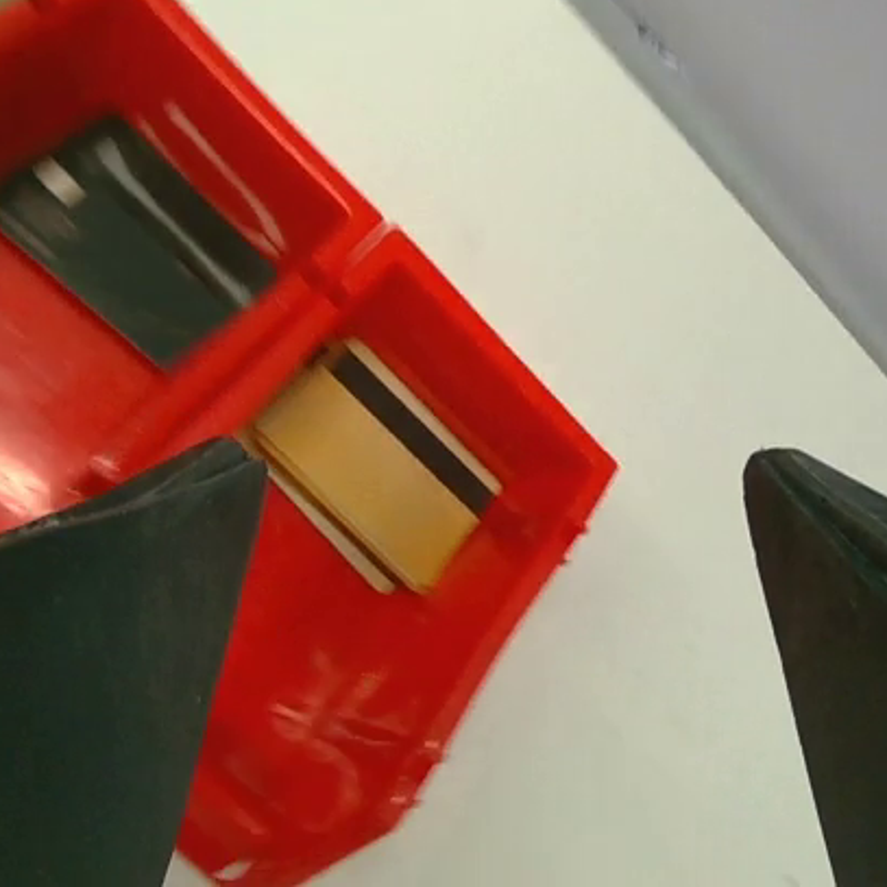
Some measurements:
How far are the tips of the gripper jaws from the gold credit card at x=349, y=430? Answer in a sentence. Distance from the claw tips to the gold credit card at x=349, y=430 is estimated at 186 millimetres.
